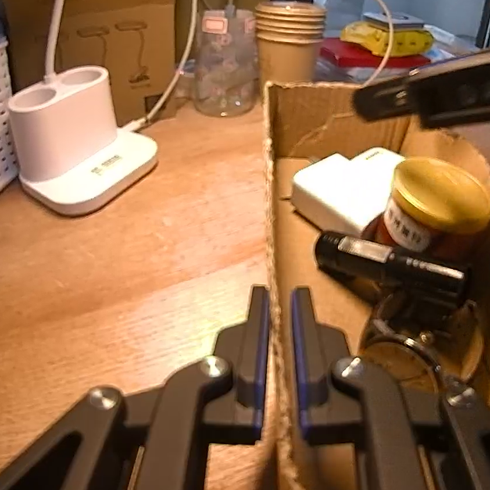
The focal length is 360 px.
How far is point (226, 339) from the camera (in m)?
0.093
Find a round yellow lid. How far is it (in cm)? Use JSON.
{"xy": [436, 192], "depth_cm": 15.8}
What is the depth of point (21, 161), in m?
0.217
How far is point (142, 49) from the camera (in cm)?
29.0
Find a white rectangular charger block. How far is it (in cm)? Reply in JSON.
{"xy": [343, 195], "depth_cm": 20.7}
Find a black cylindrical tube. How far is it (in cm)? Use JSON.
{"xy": [417, 274], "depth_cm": 14.9}
